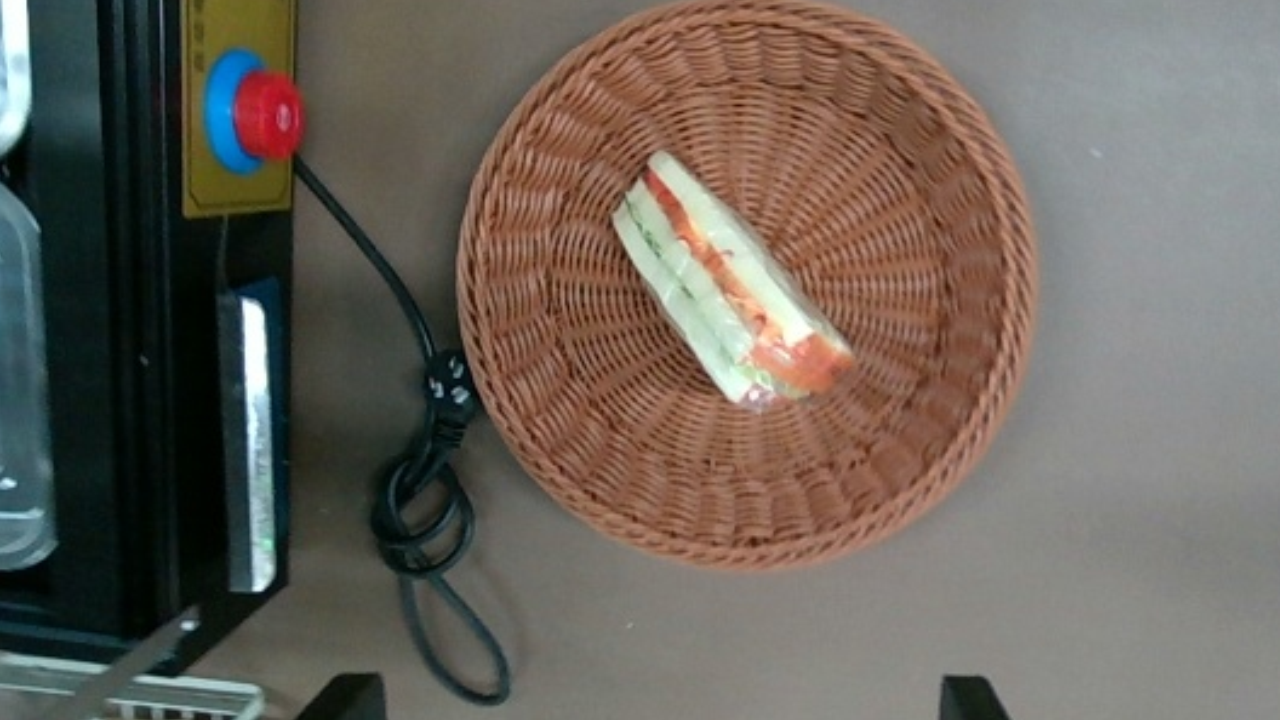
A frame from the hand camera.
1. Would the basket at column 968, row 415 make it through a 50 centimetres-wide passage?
Yep.
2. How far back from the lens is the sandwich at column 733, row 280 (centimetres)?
42.8 centimetres.
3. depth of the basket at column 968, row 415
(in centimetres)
48.7 centimetres.
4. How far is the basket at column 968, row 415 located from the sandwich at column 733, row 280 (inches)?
5.9 inches.
